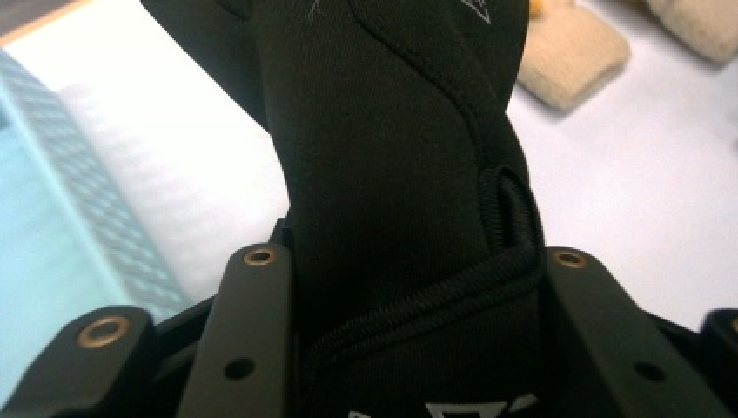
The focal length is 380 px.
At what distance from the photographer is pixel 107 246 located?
15.7 cm

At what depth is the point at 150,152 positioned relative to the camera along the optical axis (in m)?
0.249

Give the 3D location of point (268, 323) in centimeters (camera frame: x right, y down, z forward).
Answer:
(-1.6, 1.8, 6.0)

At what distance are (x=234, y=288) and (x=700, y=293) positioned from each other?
0.249 metres

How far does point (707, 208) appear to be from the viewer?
221 millimetres

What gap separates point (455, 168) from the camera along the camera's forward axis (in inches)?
2.89

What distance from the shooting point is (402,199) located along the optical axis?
0.236ft

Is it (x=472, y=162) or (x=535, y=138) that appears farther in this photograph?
(x=535, y=138)

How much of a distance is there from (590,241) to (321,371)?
20.1cm

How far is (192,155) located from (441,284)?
22.5 centimetres

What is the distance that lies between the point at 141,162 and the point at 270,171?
0.284 ft

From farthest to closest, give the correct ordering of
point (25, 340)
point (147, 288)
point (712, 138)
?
1. point (712, 138)
2. point (25, 340)
3. point (147, 288)

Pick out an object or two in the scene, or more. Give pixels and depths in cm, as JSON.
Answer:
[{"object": "basket", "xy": [53, 227], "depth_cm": 22.9}, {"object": "black glove", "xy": [392, 157], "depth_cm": 7.3}]

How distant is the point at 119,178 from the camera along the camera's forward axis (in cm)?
24.2

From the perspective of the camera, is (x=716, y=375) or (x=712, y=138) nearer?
(x=716, y=375)

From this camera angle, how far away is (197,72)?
10.77 inches

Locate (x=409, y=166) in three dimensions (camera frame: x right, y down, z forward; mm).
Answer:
(8, -8, 72)

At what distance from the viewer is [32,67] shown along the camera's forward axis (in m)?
0.279
